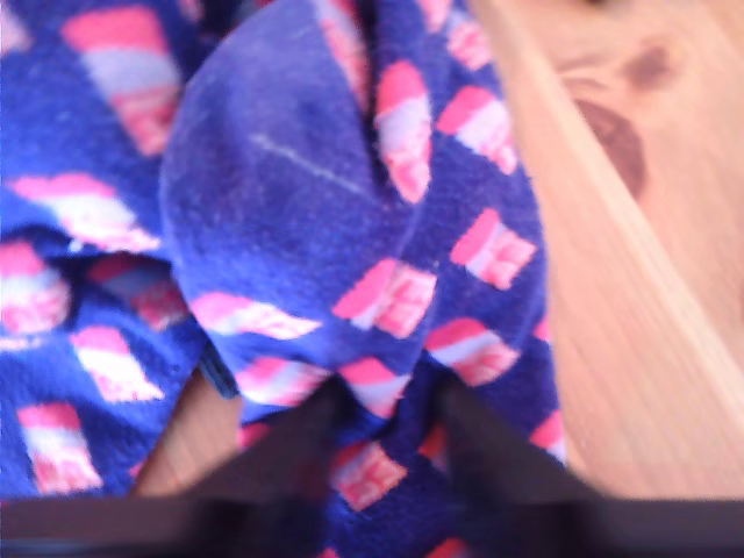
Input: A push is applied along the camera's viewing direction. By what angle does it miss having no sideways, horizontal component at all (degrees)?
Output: Approximately 10°
